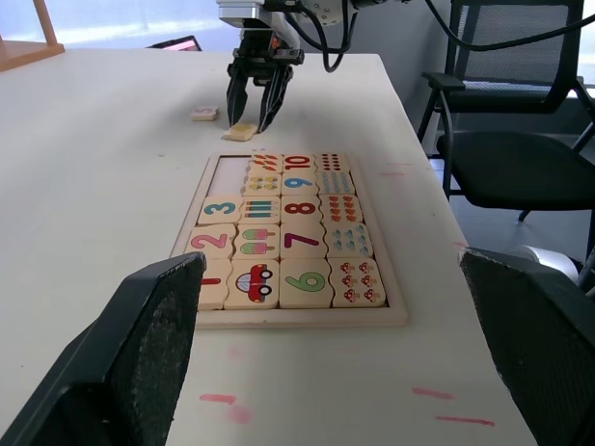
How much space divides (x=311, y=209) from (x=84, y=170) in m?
0.202

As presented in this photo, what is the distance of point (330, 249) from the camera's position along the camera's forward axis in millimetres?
231

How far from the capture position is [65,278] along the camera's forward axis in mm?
212

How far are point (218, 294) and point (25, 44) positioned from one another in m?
0.775

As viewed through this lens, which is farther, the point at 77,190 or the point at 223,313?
the point at 77,190

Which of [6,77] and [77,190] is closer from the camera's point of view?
[77,190]

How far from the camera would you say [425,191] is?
0.303 meters

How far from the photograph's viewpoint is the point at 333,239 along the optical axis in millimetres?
240

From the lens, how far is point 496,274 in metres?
0.085

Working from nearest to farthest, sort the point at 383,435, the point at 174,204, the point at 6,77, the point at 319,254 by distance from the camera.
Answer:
the point at 383,435
the point at 319,254
the point at 174,204
the point at 6,77

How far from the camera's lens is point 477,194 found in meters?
0.933

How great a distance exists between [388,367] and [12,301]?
19.4 cm

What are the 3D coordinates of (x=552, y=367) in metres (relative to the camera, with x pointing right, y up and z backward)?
(0.045, -0.026, -0.067)

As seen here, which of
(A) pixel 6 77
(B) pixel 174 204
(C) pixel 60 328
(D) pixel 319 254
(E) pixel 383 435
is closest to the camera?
(E) pixel 383 435

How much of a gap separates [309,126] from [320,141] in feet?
0.130

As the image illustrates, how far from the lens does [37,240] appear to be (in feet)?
0.792

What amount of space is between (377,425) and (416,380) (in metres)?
0.028

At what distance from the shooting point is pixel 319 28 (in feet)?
1.346

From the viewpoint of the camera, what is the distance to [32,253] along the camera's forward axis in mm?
230

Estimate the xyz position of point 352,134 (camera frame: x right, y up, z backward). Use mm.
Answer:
(57, 92, -395)

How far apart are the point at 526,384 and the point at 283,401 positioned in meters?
0.105

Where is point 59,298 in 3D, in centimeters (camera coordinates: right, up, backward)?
(-12.7, -4.0, -20.0)

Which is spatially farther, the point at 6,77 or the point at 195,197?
the point at 6,77
